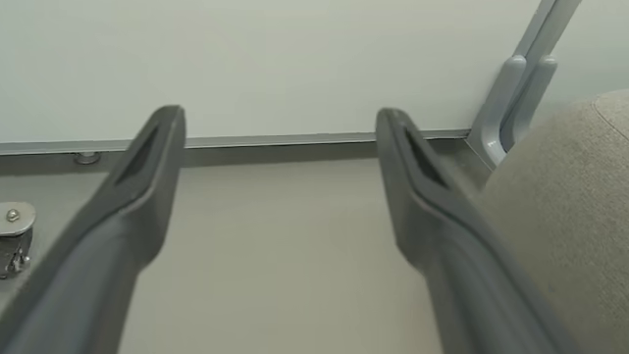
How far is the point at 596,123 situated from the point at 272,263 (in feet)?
1.399

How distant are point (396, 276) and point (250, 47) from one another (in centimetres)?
38.4

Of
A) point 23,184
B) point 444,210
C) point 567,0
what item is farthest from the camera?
point 567,0

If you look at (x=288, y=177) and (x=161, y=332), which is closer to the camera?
(x=161, y=332)

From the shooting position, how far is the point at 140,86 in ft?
2.002

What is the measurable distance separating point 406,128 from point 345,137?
0.713 meters

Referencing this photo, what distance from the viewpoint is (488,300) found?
7.1cm

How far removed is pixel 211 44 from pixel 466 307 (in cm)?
58.2

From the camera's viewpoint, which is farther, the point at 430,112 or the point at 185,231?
the point at 430,112

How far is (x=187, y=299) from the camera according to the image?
24.20 inches

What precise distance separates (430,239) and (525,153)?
542mm

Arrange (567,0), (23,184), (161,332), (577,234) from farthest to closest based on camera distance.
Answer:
(567,0), (23,184), (161,332), (577,234)

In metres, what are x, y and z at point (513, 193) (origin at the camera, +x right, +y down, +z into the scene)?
(0.229, 0.017, 0.580)

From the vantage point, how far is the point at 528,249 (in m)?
0.559

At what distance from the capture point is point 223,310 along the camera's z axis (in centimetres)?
61.9

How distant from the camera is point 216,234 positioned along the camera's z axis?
0.695 m

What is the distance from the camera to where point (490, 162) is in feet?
2.849

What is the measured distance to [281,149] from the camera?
0.857 m

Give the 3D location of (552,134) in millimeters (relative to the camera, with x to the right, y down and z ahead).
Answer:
(262, -48, 546)

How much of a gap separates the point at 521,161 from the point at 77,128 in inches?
22.27

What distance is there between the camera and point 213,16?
572 millimetres

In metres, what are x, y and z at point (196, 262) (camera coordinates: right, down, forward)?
(-0.157, 0.113, 0.655)

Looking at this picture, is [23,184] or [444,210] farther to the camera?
[23,184]
